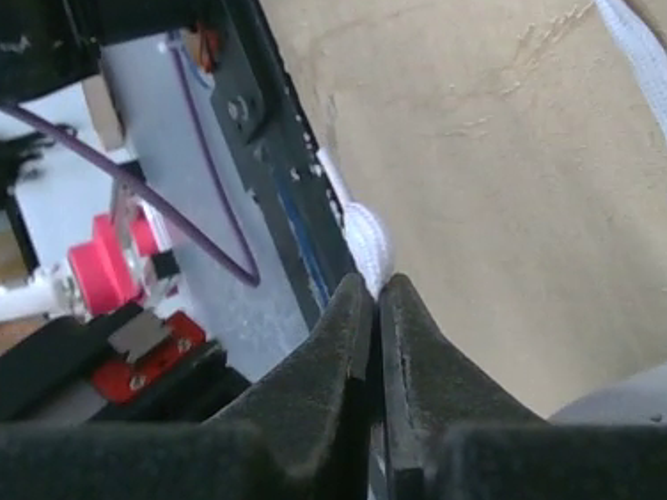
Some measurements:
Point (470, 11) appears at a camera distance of 0.223 metres.
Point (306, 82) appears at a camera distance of 0.365 metres.
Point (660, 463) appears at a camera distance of 0.033 metres.
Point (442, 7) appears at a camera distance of 0.237 metres.
